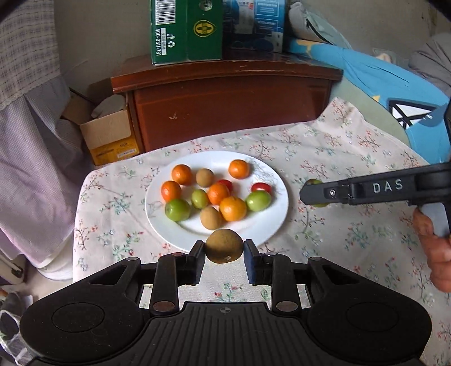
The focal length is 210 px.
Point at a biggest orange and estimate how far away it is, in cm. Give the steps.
Location: (232, 207)
Endpoints: (219, 210), (246, 207)
Size in the image = √((246 - 219)² + (210 - 207)²) = 27 px
Physical size ≈ 3.5 cm
Depth = focal length × physical size / size in the image = 210 × 3.5 / 27 = 27.2 cm
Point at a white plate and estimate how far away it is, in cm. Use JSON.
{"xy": [257, 226], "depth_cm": 26.8}
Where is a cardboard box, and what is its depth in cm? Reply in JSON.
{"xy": [185, 31], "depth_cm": 25.2}
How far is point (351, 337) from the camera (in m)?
0.04
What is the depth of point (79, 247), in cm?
23.6
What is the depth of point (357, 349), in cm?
3.6
